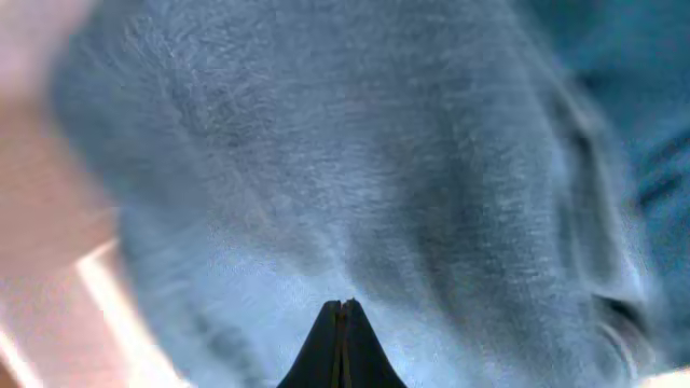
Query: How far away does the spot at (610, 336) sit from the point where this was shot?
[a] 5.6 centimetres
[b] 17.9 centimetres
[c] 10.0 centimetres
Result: [b]
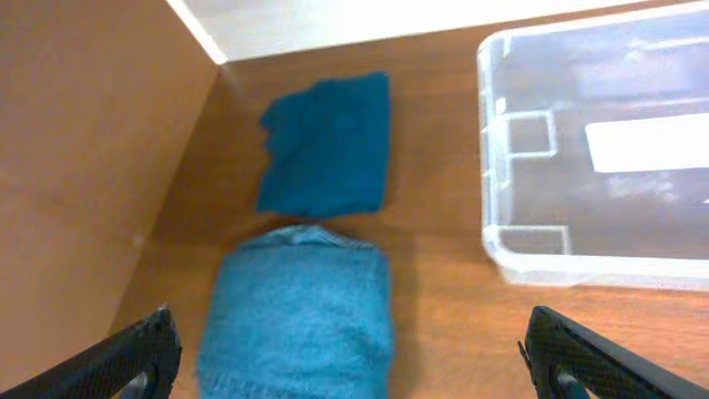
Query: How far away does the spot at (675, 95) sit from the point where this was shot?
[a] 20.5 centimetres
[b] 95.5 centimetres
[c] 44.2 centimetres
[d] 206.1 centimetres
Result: [c]
